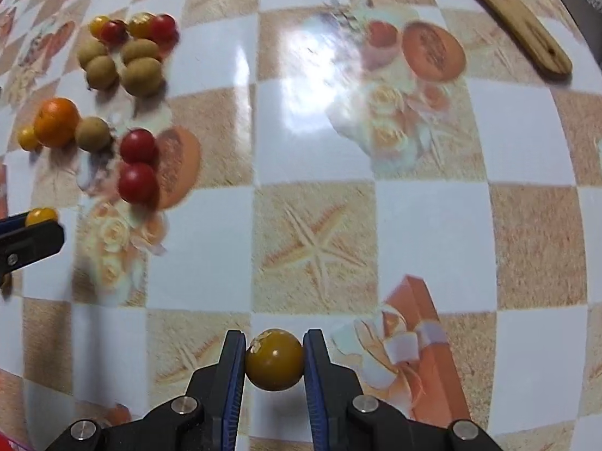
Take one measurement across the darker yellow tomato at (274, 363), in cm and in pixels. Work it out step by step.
Real size ≈ 2.3 cm
Edge pixels: (273, 392), (276, 328)
Apparent size = √((276 - 273)² + (392 - 328)²) = 64 px
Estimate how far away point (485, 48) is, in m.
0.151
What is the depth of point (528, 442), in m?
0.121
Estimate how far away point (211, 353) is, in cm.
17.1
